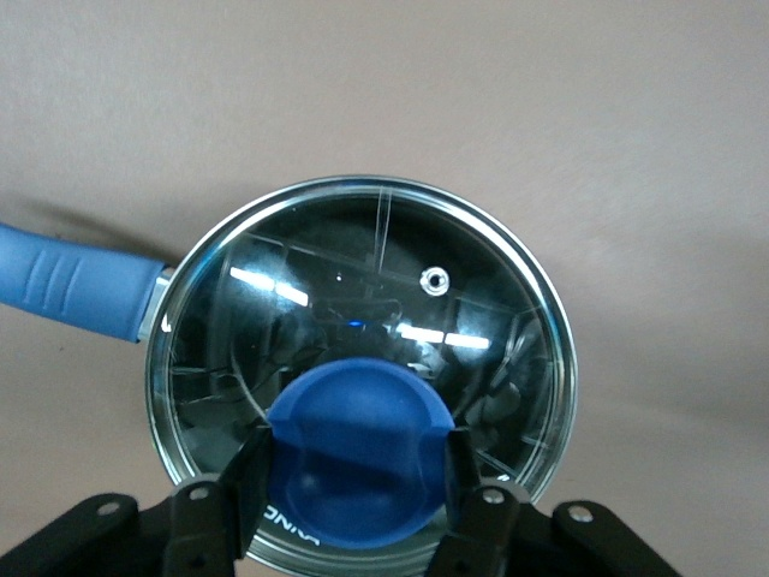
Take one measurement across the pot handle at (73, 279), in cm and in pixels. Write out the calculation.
True size ~ 3.2 cm
Edge pixels: (63, 321), (82, 244)
Size in the image = sqrt((82 - 63)**2 + (321 - 244)**2) = 79 px
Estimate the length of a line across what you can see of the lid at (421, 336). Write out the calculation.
True size ~ 15.8 cm
Edge pixels: (156, 323), (571, 344)
Size in the image = sqrt((571 - 156)**2 + (344 - 323)**2) = 416 px
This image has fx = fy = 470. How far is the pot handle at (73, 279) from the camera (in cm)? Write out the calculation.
Depth = focal length * true size / size in the image = 470 * 3.2 / 79 = 19.0 cm
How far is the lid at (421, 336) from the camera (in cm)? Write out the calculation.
Depth = focal length * true size / size in the image = 470 * 15.8 / 416 = 17.9 cm
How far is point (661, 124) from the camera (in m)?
0.269
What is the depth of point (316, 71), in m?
0.256
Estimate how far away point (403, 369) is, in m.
0.139
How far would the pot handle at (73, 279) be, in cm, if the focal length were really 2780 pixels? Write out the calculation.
Depth = focal length * true size / size in the image = 2780 * 3.2 / 79 = 112.6 cm
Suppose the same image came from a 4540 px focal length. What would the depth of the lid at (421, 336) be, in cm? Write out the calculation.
Depth = focal length * true size / size in the image = 4540 * 15.8 / 416 = 172.4 cm
